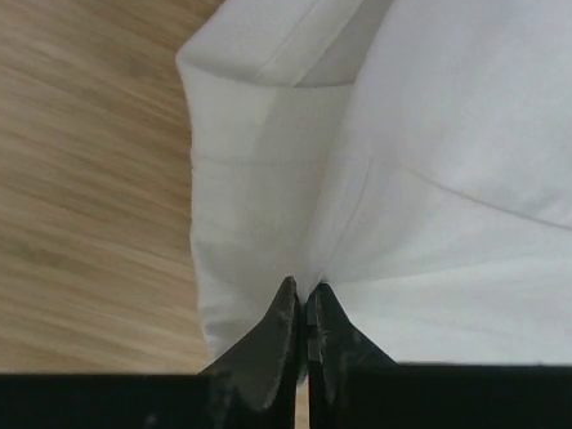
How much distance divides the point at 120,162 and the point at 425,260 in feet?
0.342

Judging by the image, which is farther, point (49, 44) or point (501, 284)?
point (501, 284)

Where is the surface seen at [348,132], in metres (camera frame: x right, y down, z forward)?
(0.019, -0.025, 0.157)

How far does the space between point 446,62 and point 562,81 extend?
4.0cm

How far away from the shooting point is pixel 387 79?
15.1 cm

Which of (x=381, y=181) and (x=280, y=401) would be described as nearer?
(x=280, y=401)

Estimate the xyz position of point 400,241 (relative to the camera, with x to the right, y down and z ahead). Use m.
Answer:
(0.038, 0.009, 0.168)

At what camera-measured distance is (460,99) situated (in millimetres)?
155

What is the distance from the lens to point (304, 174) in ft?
0.531

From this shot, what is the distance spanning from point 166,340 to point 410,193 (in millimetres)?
100

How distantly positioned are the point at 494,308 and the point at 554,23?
3.95 inches

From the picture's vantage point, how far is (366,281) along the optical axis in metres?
0.174

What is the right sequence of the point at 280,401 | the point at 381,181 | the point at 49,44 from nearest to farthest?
the point at 280,401 < the point at 49,44 < the point at 381,181

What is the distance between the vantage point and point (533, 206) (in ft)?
0.557

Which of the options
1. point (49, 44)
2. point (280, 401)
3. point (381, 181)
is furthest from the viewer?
point (381, 181)

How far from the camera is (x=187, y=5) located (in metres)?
0.139

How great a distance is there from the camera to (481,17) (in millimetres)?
146

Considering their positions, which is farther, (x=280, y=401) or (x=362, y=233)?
(x=362, y=233)

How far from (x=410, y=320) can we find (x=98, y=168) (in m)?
0.119

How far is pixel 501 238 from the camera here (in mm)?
173

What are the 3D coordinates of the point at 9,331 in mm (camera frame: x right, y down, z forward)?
(-93, 40, 175)

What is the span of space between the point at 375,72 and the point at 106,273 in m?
0.107

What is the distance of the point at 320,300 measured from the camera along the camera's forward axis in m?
0.126
